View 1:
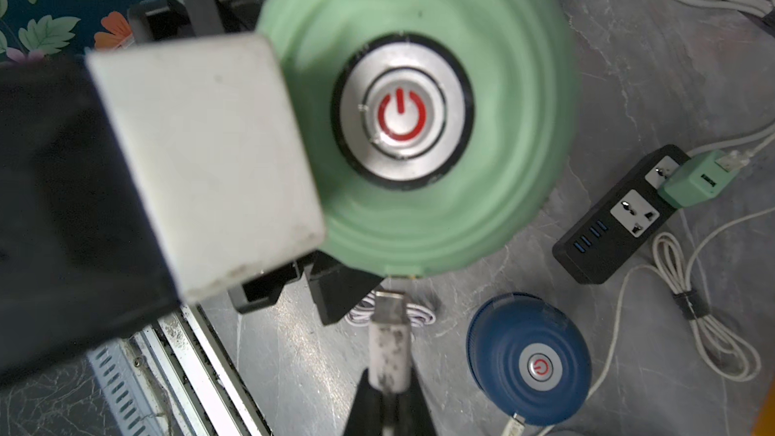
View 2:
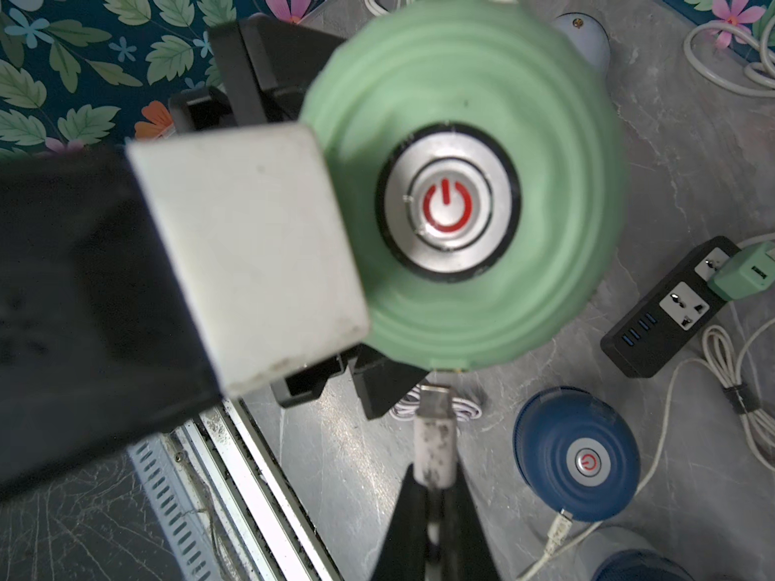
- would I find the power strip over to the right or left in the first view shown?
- Right.
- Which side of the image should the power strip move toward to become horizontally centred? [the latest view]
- Left.
